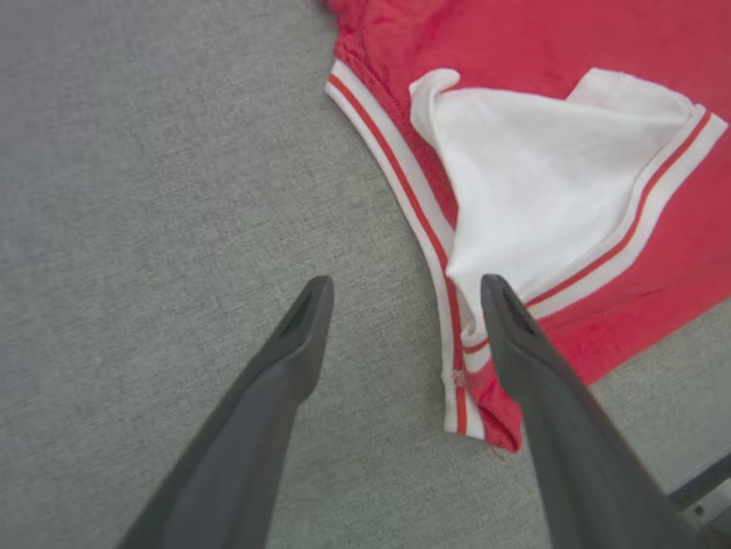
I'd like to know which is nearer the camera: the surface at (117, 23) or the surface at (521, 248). The surface at (521, 248)
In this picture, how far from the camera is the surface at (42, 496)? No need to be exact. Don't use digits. Six inches
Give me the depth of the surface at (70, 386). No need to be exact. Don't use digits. Six inches
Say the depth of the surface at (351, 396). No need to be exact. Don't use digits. Six inches
